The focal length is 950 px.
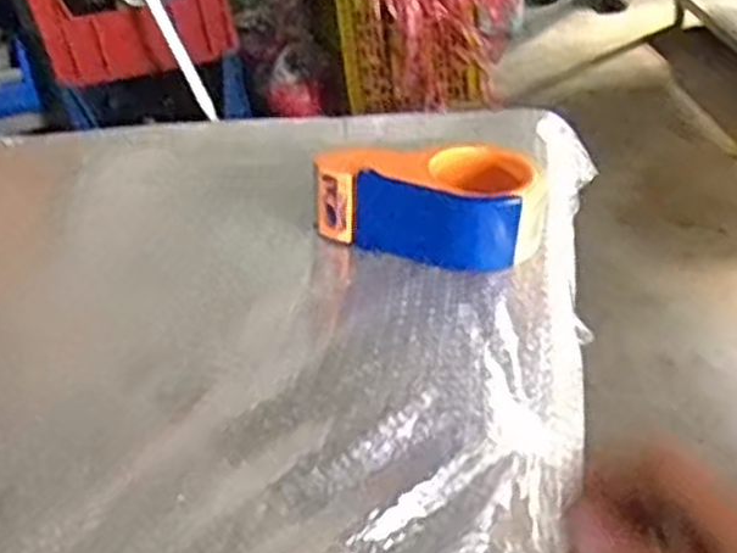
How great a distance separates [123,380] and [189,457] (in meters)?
0.10

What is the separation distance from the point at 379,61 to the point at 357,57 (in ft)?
0.16

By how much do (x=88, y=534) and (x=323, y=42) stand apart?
1863 mm

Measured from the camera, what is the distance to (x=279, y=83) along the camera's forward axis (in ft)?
7.42

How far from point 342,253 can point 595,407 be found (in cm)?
134.4

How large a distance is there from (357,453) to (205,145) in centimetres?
48.0

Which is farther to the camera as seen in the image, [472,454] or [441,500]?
[472,454]

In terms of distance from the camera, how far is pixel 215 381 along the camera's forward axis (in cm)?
53.6

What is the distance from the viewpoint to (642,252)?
237.6cm

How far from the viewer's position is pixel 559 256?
0.72m

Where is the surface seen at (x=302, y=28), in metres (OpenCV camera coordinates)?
(-0.149, -0.566, 2.204)

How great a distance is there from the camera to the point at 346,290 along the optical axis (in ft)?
2.10

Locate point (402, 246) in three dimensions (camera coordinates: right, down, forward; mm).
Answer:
(25, -22, 697)

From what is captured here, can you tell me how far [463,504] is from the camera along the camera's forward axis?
17.74 inches

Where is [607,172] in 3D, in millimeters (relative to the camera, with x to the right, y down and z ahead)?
(704, -307, 2781)

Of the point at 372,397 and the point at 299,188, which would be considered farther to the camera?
the point at 299,188

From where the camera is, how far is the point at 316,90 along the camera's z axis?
86.44 inches

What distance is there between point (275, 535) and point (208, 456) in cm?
7.4

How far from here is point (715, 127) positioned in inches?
107.51

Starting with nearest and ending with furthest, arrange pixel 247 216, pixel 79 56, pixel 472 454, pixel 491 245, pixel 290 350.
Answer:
pixel 472 454 → pixel 290 350 → pixel 491 245 → pixel 247 216 → pixel 79 56

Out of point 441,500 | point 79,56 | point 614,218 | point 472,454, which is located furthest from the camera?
point 614,218

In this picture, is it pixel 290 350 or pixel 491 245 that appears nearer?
pixel 290 350

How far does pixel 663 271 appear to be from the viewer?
2294mm
